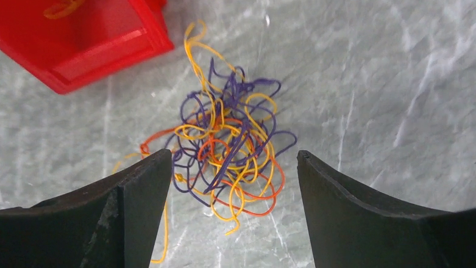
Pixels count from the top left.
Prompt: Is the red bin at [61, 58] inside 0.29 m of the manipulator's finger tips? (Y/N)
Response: Y

